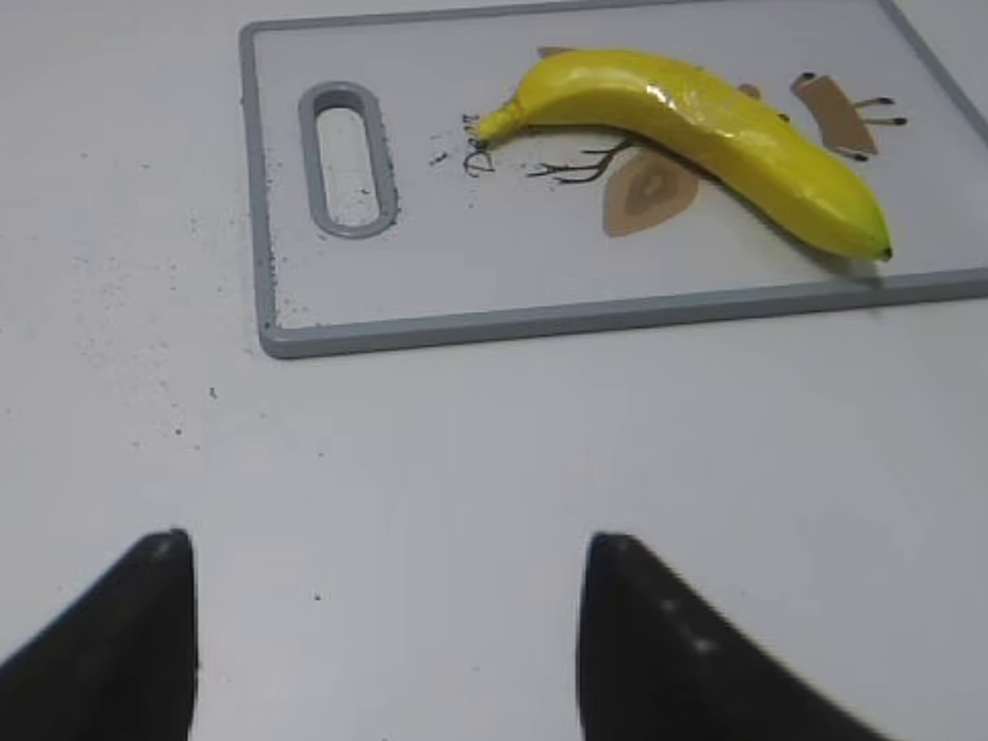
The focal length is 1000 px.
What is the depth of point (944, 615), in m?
0.341
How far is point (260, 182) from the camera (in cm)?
47.8
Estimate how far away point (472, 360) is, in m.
0.416
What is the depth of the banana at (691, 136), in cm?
44.0
